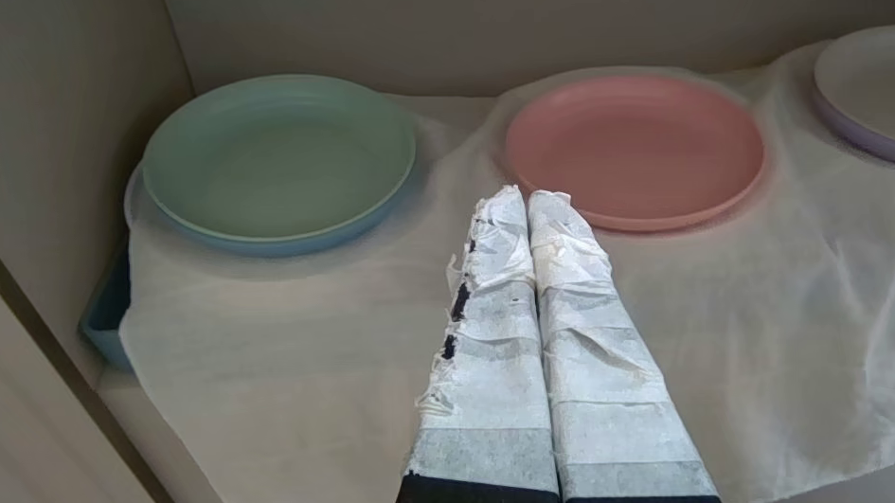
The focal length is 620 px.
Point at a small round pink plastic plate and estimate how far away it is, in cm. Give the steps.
Position in the image: (639, 143)
Edge pixels: (505, 153), (763, 153)
Span in the image = 763 − 505 = 258 px
Real span ≈ 19.9 cm
Distance = focal length × real span / span in the image = 620 × 19.9 / 258 = 47.8 cm
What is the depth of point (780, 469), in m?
0.505
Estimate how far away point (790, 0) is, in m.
0.642
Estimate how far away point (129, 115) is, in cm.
48.7
